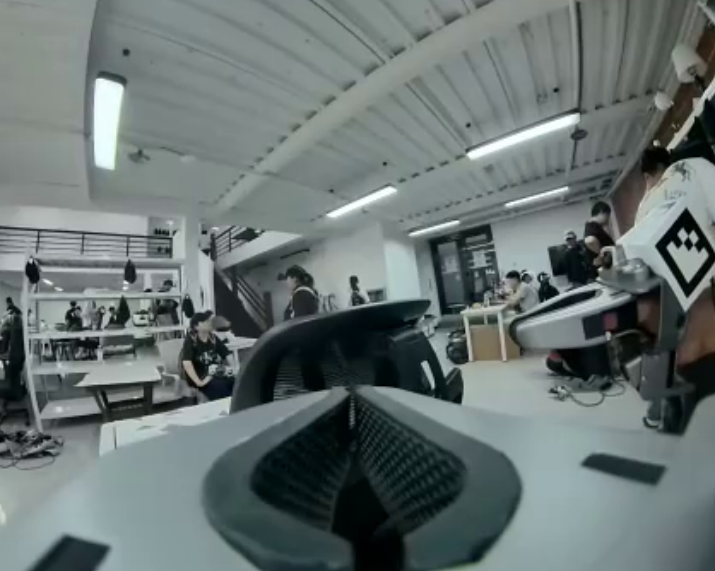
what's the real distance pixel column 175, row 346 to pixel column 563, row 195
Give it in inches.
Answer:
Around 276.4 inches
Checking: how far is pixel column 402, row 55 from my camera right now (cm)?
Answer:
Around 144.2 centimetres
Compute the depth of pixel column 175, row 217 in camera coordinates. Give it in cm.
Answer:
Around 321.7 centimetres
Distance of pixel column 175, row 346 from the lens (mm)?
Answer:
Around 2381 millimetres
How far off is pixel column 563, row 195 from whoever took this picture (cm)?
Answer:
Around 441.1 centimetres
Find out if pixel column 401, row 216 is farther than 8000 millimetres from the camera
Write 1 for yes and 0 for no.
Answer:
0
